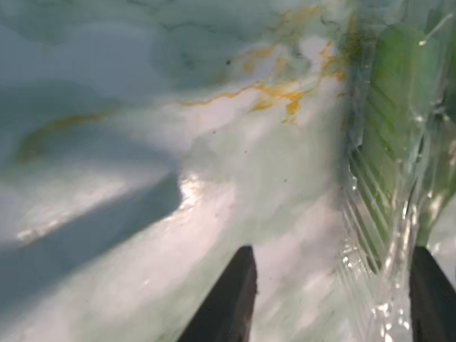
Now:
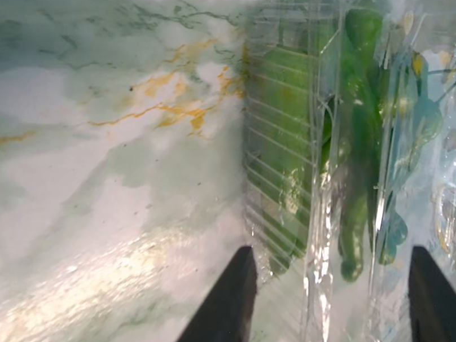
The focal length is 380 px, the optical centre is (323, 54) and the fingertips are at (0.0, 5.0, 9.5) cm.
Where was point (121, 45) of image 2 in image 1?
[223, 3]
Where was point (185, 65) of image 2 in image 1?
[288, 36]
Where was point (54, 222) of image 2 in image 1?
[128, 225]
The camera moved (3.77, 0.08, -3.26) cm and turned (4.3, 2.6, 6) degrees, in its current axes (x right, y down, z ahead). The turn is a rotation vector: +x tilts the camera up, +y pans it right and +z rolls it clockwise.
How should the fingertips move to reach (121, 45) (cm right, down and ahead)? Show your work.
In image 1: (223, 3)
Lens distortion: small
With the camera's turn undone = (223, 3) rotated by (-4.3, -2.6, -6) degrees = (202, 43)
Parallax in x = 202 − 121 = 81 px
Pixels from centre = 202 − 323 = -121 px
Depth = (focal length × move right − pixels from centre × move ahead) / parallax = (380 × 3.77 − (-121) × (-3.26)) / 81 = (1432.6 − 394.46) / 81 = 1038.14 / 81 = 12.8 cm
Right of the camera = (x − centre x) × depth / focal length = (121 − 323) × 12.8 / 380 = -6.8 cm
Down from the camera = (y − centre y) × depth / focal length = (45 − 54) × 12.8 / 380 = -0.3 cm
From the fingertips = (right, down, depth) − fingertips = (-6.8, -0.3, 12.8) − (0.0, 5.0, 9.5) = (-6.8, -5.3, 3.3) cm
Is that point where the fingertips would close? no
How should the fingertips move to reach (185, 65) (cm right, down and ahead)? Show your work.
In image 1: (288, 36)
Lens distortion: small
With the camera's turn undone = (288, 36) rotated by (-4.3, -2.6, -6) degrees = (270, 69)
Parallax in x = 270 − 185 = 85 px
Pixels from centre = 270 − 323 = -53 px
Depth = (focal length × move right − pixels from centre × move ahead) / parallax = (380 × 3.77 − (-53) × (-3.26)) / 85 = (1432.6 − 172.78) / 85 = 1259.82 / 85 = 14.8 cm
Right of the camera = (x − centre x) × depth / focal length = (185 − 323) × 14.8 / 380 = -5.4 cm
Down from the camera = (y − centre y) × depth / focal length = (65 − 54) × 14.8 / 380 = 0.4 cm
From the fingertips = (right, down, depth) − fingertips = (-5.4, 0.4, 14.8) − (0.0, 5.0, 9.5) = (-5.4, -4.6, 5.3) cm
Is that point where the fingertips would close? no
